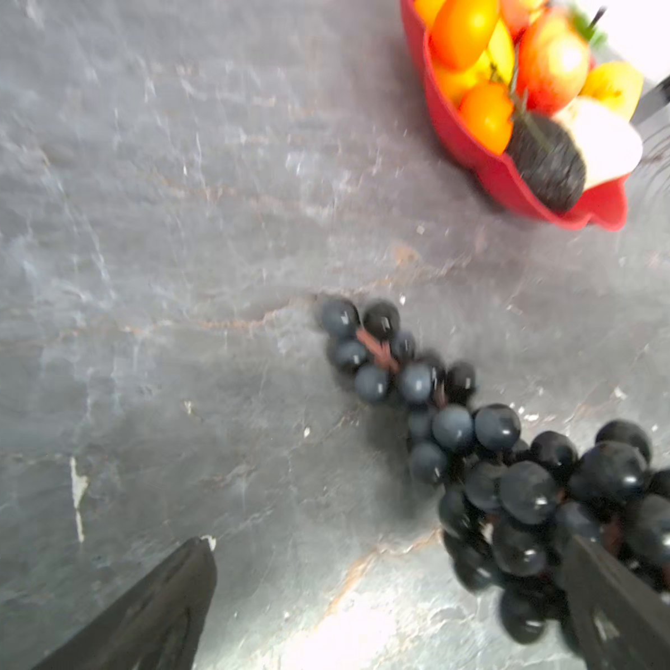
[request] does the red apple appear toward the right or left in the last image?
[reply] right
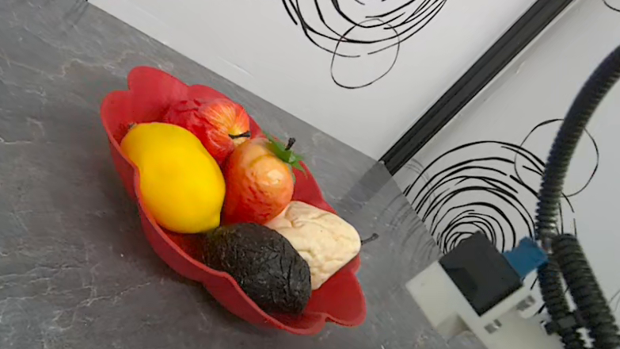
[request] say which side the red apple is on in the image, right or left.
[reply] left
